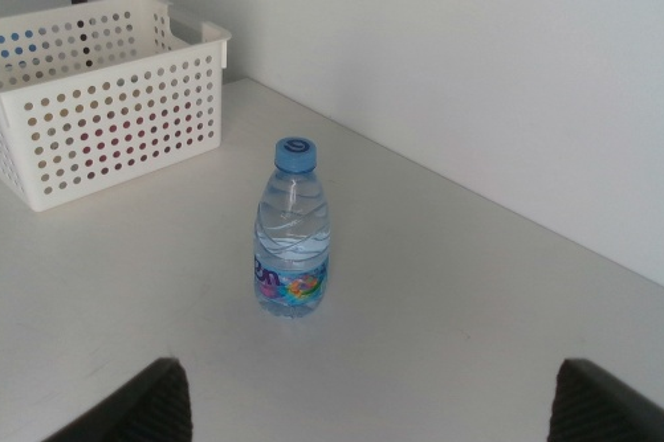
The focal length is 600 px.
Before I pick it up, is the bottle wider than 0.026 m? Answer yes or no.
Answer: yes
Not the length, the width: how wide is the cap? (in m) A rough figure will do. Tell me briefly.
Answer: Approximately 0.03 m.
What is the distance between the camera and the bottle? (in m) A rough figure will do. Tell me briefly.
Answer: It's 0.46 m away.
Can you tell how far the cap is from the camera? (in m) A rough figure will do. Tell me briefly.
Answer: That's 0.44 m.
